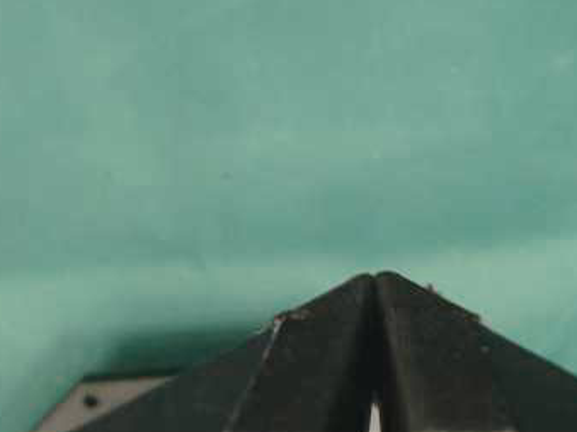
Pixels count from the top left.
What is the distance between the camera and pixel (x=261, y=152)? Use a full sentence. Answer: The camera is separated from pixel (x=261, y=152) by 13.4 inches.
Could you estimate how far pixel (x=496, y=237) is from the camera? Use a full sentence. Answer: In this image, the depth of pixel (x=496, y=237) is roughly 13.7 inches.
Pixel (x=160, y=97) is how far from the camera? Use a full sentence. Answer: The camera sees pixel (x=160, y=97) at a depth of 13.2 inches.
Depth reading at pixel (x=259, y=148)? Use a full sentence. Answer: Pixel (x=259, y=148) appears at a camera distance of 13.4 inches.
